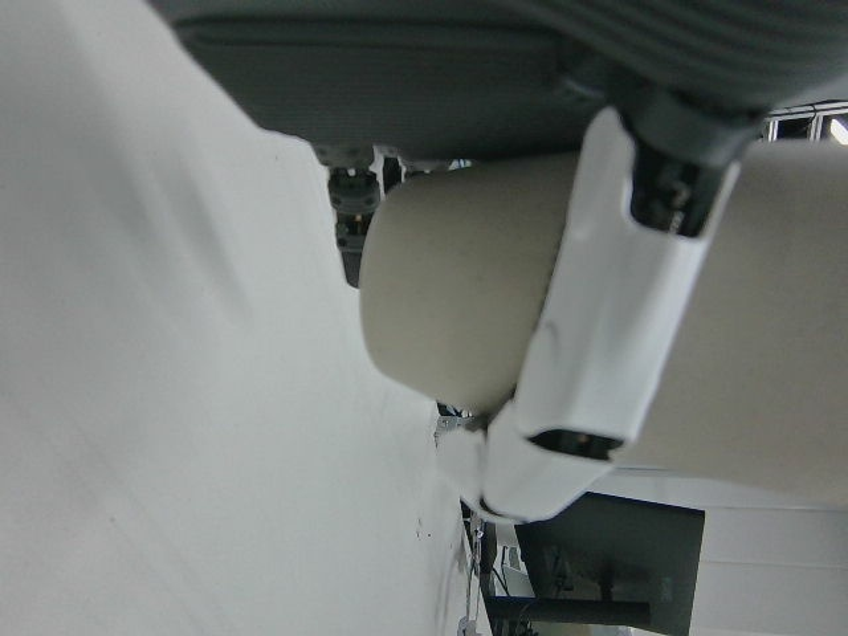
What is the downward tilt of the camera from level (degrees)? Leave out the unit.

17

